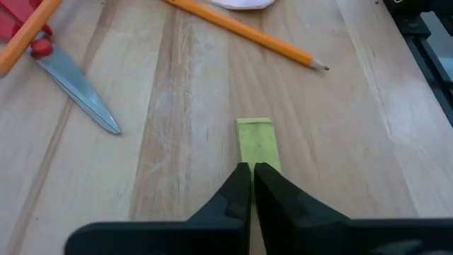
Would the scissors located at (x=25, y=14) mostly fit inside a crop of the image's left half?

yes

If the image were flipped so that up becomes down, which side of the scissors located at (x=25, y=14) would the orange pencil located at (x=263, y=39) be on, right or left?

right

